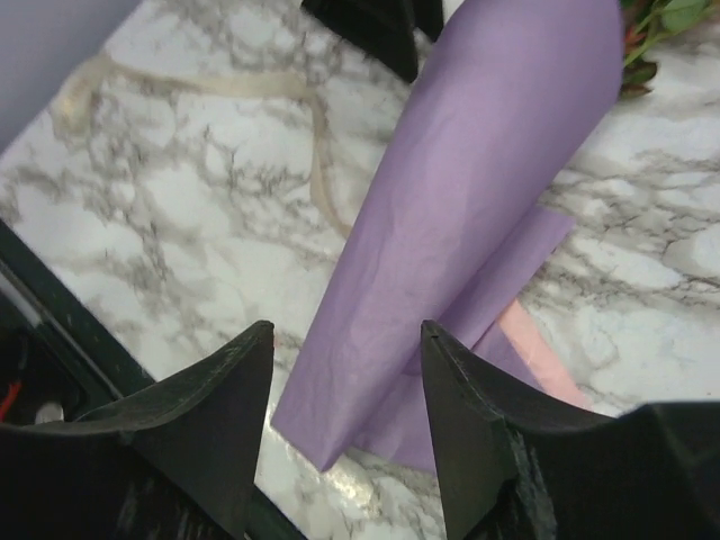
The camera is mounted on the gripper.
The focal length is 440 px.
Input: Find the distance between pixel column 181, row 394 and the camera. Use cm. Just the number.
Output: 8.6
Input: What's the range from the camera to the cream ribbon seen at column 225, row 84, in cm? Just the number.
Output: 48.7
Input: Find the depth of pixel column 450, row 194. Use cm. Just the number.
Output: 29.1
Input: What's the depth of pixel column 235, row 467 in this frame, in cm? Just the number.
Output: 10.6
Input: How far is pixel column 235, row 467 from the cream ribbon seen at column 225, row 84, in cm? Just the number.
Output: 47.5
